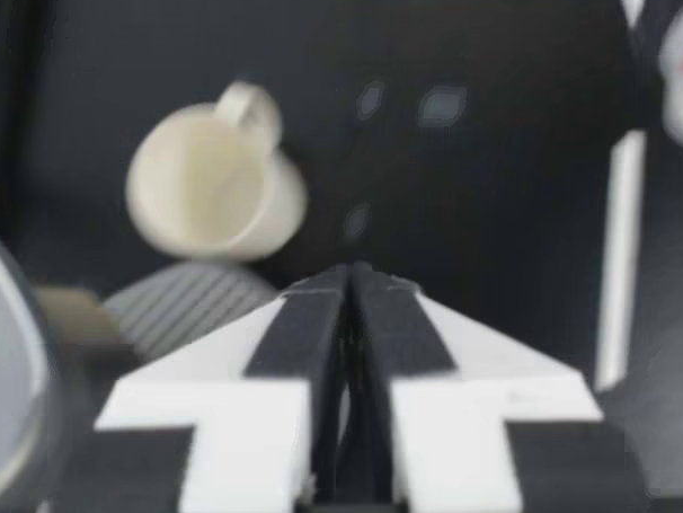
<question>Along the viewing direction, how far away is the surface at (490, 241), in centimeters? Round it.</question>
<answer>About 41 cm</answer>
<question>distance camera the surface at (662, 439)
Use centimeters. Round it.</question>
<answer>About 39 cm</answer>
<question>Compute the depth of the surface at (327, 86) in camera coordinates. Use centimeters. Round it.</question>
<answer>About 45 cm</answer>
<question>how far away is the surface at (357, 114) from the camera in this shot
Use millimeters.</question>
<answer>About 441 mm</answer>
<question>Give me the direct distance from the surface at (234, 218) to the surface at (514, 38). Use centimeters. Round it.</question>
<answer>About 20 cm</answer>
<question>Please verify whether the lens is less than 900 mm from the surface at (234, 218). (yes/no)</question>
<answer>Yes</answer>
